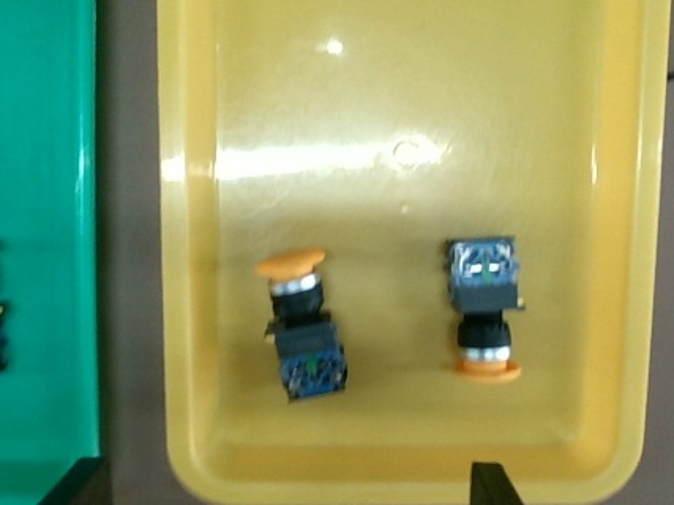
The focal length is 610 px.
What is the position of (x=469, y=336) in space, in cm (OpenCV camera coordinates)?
(7.2, 4.6, 33.4)

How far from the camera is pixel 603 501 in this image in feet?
1.211

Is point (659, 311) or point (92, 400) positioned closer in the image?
point (92, 400)

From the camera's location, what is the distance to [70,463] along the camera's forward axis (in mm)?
356

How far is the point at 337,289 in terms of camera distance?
1.164 ft

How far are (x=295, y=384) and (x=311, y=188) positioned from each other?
0.109m

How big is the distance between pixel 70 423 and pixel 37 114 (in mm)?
180

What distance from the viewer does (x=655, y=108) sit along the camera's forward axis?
1.050ft

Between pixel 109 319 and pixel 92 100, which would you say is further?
pixel 109 319

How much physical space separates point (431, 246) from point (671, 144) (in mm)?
151

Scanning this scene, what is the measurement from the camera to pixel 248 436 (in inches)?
14.27

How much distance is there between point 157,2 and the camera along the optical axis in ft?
1.022

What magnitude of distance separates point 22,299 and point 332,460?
0.664 ft

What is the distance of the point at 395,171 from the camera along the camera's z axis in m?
0.348

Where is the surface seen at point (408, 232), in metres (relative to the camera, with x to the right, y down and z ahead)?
(0.041, -0.011, 0.352)

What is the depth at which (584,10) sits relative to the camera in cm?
34.0

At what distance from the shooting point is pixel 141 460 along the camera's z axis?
0.362 meters

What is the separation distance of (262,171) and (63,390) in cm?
17.4

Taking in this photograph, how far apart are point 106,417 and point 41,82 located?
195 mm

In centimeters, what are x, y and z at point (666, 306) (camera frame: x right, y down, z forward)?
(19.5, 3.2, 35.9)
